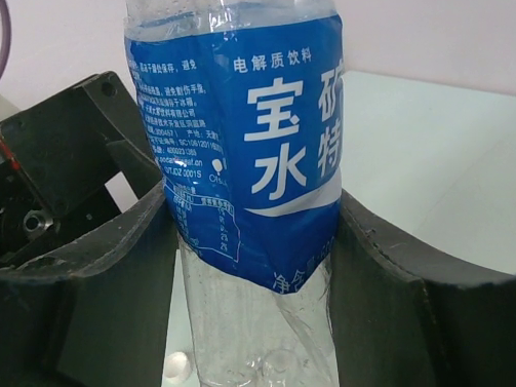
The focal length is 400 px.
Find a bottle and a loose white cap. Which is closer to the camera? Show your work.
Bottle: at (238, 151), depth ≈ 8.8 cm
Loose white cap: at (176, 366), depth ≈ 45.0 cm
Comparison: 8.8 < 45.0
Answer: bottle
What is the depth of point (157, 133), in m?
0.10
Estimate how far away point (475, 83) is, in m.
0.70
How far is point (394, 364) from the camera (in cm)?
7.3
